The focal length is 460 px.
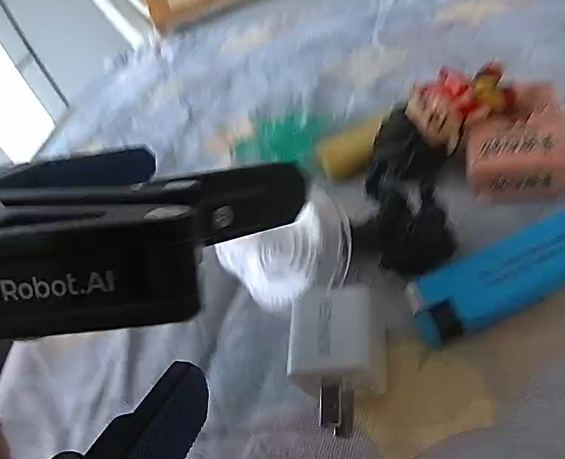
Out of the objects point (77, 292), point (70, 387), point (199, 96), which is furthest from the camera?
point (199, 96)

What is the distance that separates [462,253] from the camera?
16.1cm

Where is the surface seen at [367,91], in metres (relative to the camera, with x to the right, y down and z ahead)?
(0.047, -0.081, 0.254)

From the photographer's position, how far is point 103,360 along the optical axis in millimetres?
208

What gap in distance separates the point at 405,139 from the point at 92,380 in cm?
18.4

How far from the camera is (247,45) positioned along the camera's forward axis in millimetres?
369

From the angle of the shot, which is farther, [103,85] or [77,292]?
[103,85]

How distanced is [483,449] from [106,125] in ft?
1.260

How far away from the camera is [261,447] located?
0.147 m

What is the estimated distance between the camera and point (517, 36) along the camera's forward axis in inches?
9.29

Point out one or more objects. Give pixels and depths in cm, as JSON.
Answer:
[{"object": "blue case", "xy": [520, 273], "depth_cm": 13.3}, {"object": "white charger", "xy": [335, 332], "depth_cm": 13.4}]

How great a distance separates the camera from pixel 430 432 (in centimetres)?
12.5

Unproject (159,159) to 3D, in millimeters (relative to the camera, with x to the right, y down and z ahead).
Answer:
(-85, -47, 301)

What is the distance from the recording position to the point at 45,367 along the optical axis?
225mm

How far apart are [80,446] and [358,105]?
0.751 feet

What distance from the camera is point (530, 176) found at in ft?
0.503

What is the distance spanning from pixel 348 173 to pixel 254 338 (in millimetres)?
86

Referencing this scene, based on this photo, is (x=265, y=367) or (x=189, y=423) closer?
(x=189, y=423)
